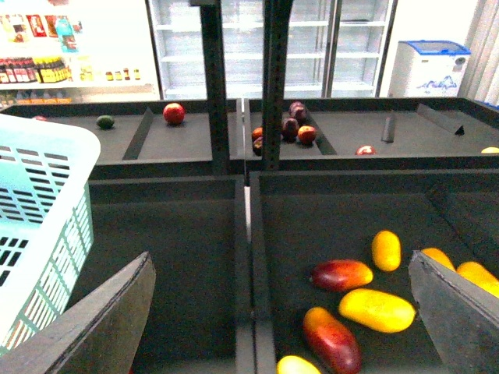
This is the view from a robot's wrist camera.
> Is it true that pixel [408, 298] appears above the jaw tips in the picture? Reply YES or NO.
NO
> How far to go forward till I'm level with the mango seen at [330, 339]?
Approximately 22.1 cm
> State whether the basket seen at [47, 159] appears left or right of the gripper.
Left
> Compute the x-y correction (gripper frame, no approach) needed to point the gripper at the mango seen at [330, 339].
Right: 11.4 cm, down: 36.6 cm
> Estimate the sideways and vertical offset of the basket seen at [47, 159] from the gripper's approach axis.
Left: 25.3 cm, down: 8.3 cm
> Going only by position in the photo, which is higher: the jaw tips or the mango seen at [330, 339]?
The jaw tips
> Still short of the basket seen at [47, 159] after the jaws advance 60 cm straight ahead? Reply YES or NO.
NO
